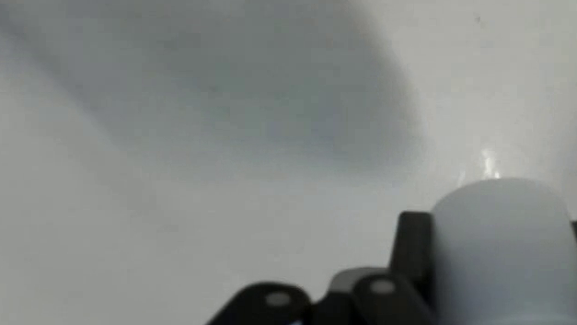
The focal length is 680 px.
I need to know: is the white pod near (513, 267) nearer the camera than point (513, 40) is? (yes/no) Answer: Yes.
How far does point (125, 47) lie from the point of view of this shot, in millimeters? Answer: That's 163 millimeters.
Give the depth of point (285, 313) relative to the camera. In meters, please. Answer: 0.115 meters from the camera.
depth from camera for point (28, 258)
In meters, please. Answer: Roughly 0.201 meters.
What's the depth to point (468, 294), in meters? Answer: Estimated at 0.132 meters.
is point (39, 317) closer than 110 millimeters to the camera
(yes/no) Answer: No.
